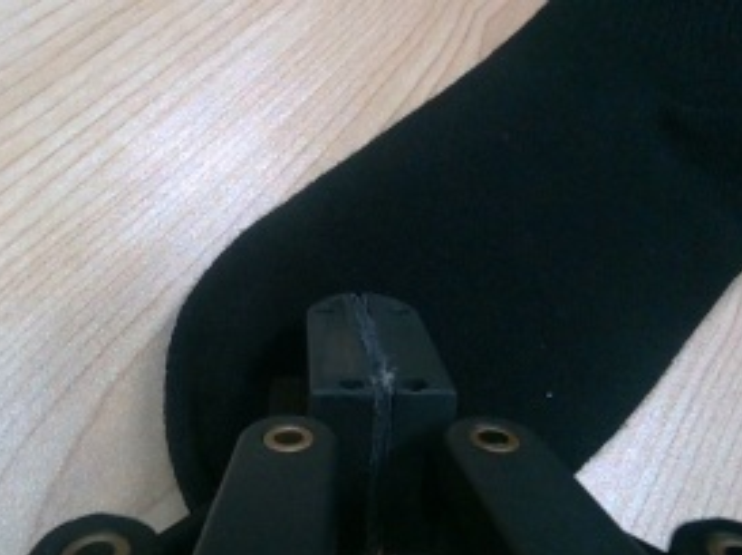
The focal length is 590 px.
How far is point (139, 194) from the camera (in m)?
0.12
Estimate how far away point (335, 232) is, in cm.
11.8
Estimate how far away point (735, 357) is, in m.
0.13
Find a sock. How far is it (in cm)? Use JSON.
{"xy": [558, 210], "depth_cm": 13.5}
